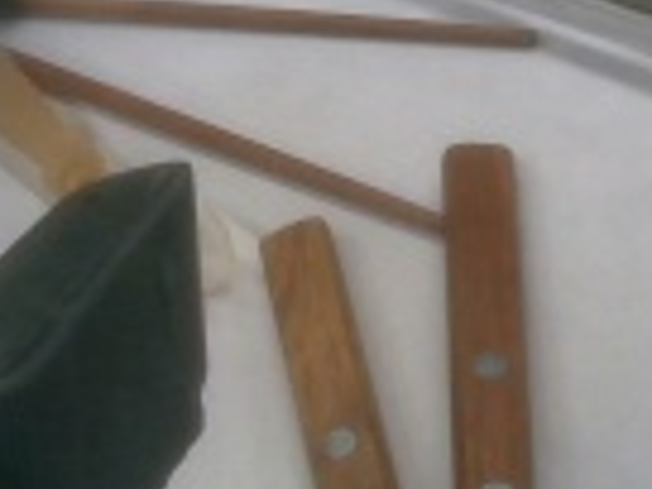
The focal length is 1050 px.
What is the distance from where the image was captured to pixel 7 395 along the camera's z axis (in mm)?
68

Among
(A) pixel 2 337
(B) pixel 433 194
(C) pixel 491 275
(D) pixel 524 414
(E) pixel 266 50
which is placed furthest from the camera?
(E) pixel 266 50

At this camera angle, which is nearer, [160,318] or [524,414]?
[160,318]

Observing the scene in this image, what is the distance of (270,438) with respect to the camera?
0.212m

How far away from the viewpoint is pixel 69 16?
342 mm

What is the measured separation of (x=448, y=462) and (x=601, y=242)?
5.8 cm

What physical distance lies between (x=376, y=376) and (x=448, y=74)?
92mm

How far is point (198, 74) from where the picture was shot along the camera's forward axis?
30.1 cm

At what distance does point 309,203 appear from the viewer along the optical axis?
0.253 m

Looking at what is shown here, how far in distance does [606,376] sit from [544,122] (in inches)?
2.90

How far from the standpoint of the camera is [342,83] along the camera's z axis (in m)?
0.279

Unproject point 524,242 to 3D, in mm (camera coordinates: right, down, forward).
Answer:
(44, -1, 224)

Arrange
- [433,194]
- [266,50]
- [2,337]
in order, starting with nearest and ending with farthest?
[2,337] < [433,194] < [266,50]

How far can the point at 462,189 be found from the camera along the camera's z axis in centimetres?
22.6

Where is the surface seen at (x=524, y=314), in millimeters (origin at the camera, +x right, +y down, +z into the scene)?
(39, 13, 201)

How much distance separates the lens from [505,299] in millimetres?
203

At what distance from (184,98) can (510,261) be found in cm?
12.4

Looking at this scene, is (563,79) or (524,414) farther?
(563,79)

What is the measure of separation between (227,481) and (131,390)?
0.420 ft

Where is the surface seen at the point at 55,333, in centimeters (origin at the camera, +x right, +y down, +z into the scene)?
(-1.8, 0.6, 7.3)

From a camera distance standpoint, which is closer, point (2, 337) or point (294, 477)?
point (2, 337)

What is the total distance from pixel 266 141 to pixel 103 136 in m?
0.050

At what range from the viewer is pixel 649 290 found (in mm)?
206
